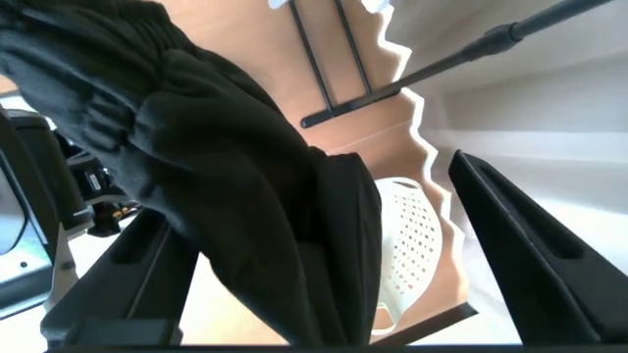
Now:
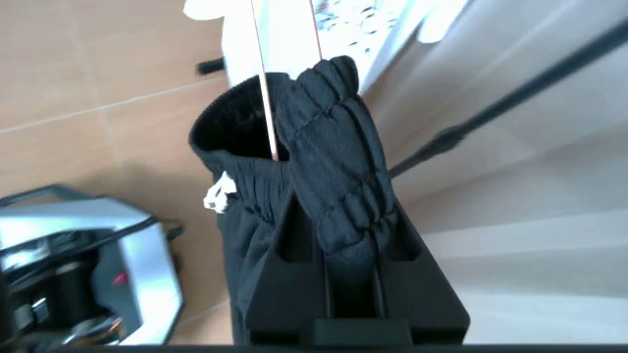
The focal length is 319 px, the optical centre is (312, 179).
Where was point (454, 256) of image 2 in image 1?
[487, 157]
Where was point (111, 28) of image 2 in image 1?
out of view
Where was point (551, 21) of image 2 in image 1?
out of view
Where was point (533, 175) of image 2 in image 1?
[601, 83]
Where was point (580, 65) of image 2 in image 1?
out of view
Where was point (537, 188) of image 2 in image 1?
[600, 99]
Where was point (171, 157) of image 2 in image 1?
[201, 32]
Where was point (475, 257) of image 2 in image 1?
[508, 161]
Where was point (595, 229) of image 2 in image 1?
out of view
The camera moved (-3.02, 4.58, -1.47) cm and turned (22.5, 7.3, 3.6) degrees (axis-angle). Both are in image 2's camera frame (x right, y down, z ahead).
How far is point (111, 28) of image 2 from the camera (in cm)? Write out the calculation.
Same point in image 1: out of view, so can't triangulate
Depth ~ 119.4 cm
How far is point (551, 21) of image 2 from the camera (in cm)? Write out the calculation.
Same point in image 1: out of view, so can't triangulate
Depth ~ 52.1 cm
